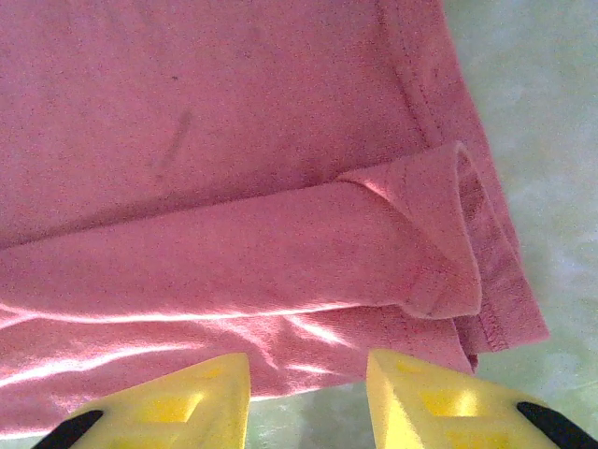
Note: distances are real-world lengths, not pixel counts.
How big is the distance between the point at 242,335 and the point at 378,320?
0.064 metres

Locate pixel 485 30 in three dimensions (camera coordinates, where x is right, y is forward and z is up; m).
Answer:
(0.058, 0.113, 0.061)

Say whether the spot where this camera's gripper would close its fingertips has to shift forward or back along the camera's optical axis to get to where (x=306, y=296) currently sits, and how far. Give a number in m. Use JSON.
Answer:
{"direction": "forward", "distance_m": 0.030}

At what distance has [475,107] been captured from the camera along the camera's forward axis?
0.395 ft

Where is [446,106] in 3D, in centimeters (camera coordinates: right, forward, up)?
(4.9, 12.2, 4.0)

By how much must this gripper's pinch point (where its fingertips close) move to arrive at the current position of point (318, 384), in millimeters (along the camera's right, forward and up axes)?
(5, 62, -32)

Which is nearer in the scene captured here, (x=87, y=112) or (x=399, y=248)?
(x=399, y=248)

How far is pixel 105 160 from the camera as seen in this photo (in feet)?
0.493

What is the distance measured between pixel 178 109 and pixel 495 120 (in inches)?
4.46

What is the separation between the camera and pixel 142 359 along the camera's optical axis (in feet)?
0.585

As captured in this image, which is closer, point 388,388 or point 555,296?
point 388,388

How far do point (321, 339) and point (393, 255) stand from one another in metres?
0.047

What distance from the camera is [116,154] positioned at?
0.488ft

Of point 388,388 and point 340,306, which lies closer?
point 388,388

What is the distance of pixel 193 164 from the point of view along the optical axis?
144 mm

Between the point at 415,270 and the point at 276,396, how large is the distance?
0.298 ft

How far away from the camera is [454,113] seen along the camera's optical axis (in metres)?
0.122

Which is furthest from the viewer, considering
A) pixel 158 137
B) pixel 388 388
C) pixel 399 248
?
pixel 158 137

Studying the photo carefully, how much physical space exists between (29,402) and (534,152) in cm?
26.6

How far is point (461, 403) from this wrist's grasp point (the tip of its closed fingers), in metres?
0.037

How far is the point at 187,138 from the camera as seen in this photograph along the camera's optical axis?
141 mm

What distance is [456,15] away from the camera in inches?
4.46

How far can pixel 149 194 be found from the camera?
0.497ft

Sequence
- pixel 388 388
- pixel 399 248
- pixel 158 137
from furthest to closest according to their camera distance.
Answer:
pixel 158 137 → pixel 399 248 → pixel 388 388

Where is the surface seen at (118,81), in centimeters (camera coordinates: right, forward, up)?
(-7.1, 13.9, 5.5)

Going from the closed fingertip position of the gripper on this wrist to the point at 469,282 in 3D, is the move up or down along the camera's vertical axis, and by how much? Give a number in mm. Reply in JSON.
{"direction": "up", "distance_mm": 19}

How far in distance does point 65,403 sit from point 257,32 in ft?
0.673
